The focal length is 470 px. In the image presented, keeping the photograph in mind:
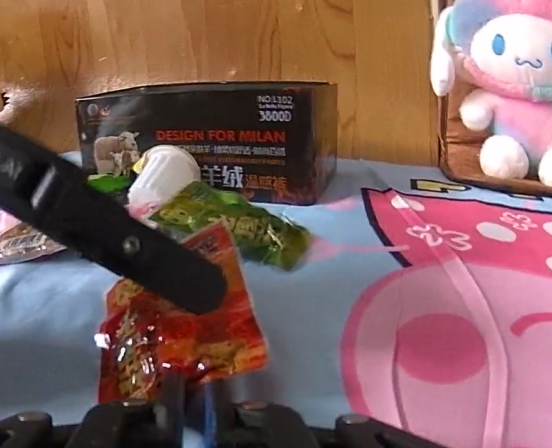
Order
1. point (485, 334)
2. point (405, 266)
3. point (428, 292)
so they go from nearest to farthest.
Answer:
point (485, 334) < point (428, 292) < point (405, 266)

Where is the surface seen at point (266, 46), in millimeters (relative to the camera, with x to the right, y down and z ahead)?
(-5, -212, 534)

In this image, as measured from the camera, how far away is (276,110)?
32.1 cm

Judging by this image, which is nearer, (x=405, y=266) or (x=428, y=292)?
(x=428, y=292)

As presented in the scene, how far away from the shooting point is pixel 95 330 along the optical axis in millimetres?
197

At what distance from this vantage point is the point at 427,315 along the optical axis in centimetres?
20.6

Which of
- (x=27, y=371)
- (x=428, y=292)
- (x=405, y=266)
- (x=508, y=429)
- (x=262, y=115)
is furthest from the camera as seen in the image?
(x=262, y=115)

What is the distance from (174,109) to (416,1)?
31.6cm

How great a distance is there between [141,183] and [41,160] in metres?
0.208

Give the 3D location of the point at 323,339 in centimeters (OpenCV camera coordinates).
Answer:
(2.0, 4.7, 19.2)

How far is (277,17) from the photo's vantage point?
0.515 meters

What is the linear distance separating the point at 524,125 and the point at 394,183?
143 millimetres

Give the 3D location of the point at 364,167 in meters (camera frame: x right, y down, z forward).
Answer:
(0.085, -0.054, 0.443)

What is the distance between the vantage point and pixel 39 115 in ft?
2.021

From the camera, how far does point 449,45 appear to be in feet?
1.305

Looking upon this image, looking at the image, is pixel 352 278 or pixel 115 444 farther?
pixel 352 278

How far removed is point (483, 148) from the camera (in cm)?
41.8

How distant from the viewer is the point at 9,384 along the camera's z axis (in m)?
0.160

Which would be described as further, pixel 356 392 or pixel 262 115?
pixel 262 115

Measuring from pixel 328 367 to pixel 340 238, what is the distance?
0.121 metres

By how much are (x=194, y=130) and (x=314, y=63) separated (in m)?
0.246

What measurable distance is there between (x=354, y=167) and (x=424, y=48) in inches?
7.24

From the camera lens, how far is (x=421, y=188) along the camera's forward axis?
385 mm
